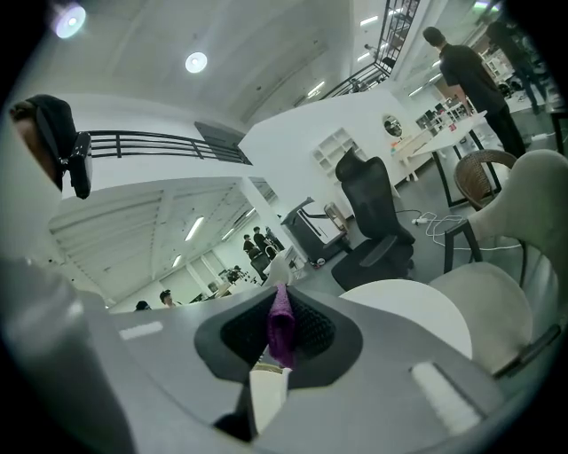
**Which one is deeper in the image, the spot at pixel x=362, y=256 or the spot at pixel x=276, y=165?**
The spot at pixel x=276, y=165.

**Work out whether the spot at pixel x=207, y=120 or the spot at pixel x=197, y=163 is the more distant one.**
The spot at pixel x=207, y=120.

**Say how far the spot at pixel x=197, y=163 is from the spot at pixel x=351, y=297. A rough figure will do. Write numbers in words.**
Two hundred seventy-three centimetres.

**Estimate the distance between the camera and the spot at pixel x=280, y=144. A rough figure will do. Write numbers in words.**
Three hundred twenty-eight centimetres.

**Estimate depth: the spot at pixel x=406, y=189. A rough figure will do. Write numbers in words.**
Two hundred twenty-six centimetres.

**How far away does the spot at pixel x=351, y=297 sit from the point where this was shot? A rough figure will do. Write numbers in words.**
Forty-three centimetres.

**For the log: distance between the spot at pixel x=280, y=144 and the spot at pixel x=362, y=256? A rough figure will do. Write numbers in words.**
Three hundred forty centimetres.

